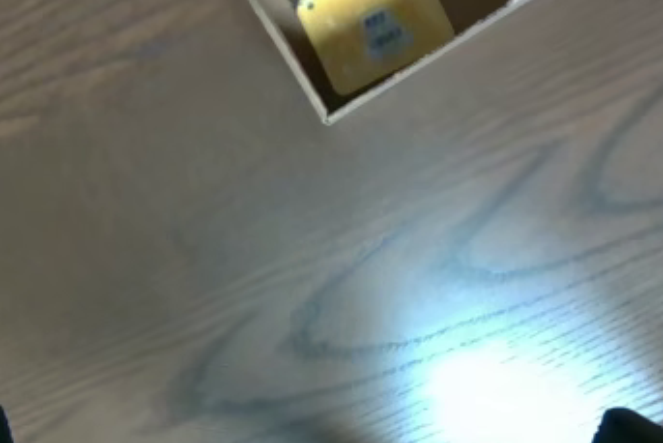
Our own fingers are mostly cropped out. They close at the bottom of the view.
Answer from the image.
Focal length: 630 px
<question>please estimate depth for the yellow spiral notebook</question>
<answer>38.2 centimeters</answer>
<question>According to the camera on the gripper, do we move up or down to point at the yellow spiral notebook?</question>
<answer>up</answer>
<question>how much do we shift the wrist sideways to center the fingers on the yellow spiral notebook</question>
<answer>right 4.6 centimeters</answer>
